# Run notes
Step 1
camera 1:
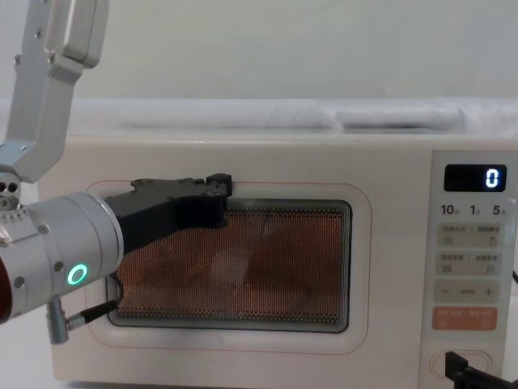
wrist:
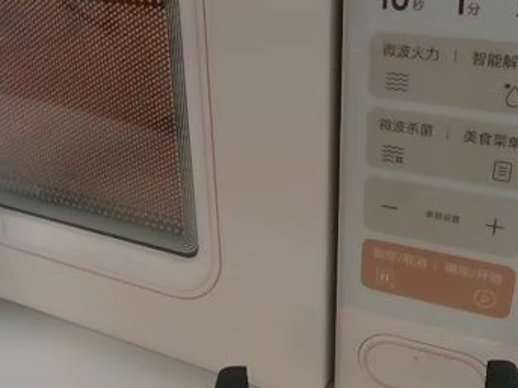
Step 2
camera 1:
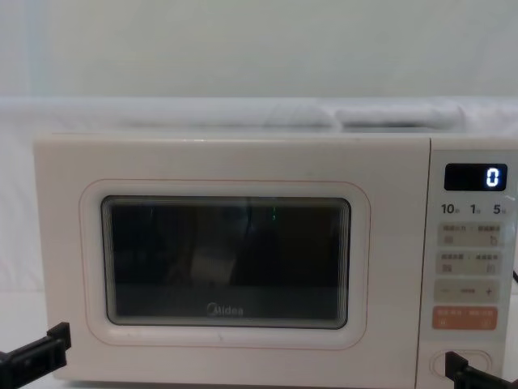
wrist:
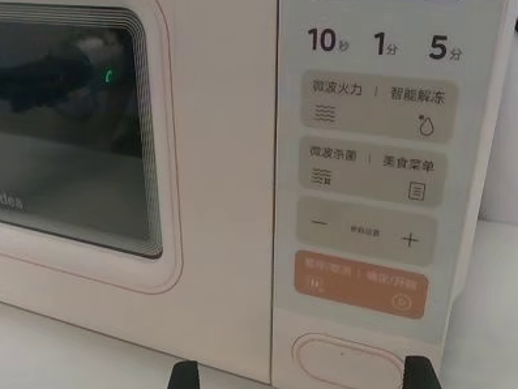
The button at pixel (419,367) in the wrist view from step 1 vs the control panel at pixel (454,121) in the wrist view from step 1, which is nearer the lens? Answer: The control panel.
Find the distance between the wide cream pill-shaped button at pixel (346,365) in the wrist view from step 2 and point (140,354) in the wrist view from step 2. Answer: Around 136 mm.
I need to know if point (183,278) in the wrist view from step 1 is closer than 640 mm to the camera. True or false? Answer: True.
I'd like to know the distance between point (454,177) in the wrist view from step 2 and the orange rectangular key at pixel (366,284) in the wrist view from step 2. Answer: Around 61 mm.
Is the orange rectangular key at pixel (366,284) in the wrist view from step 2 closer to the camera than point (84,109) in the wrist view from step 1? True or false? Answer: True.
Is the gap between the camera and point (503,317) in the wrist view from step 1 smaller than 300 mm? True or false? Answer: True.
